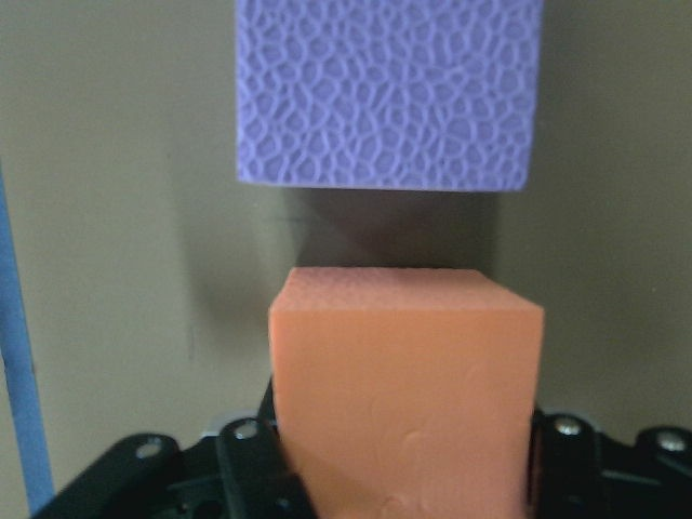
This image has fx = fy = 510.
The spot at pixel (424, 170) or the spot at pixel (18, 463), which one's closer?
A) the spot at pixel (18, 463)
B) the spot at pixel (424, 170)
B
camera to the spot at pixel (26, 128) distance pls
A) 0.160 meters
B) 0.103 meters
C) 0.066 meters
A
Is the spot at pixel (145, 238) nearer to the camera than the spot at pixel (389, 424), or the other way round?
A) the spot at pixel (145, 238)
B) the spot at pixel (389, 424)
B
Any idea how far the spot at pixel (145, 238) is from the spot at pixel (26, 128)?
A) 0.016 meters
B) 0.028 meters
C) 0.050 meters
C
Does the spot at pixel (159, 117) fall at a range of less than 0.2 meters from the camera?
A) No
B) Yes
B
the camera and the spot at pixel (160, 372) less than 0.4 meters apart?
A) No
B) Yes
B
Please determine how far apart the spot at pixel (424, 170) and the spot at pixel (159, 117) are.
A) 0.010 meters
B) 0.101 meters
C) 0.022 meters
D) 0.047 meters
B
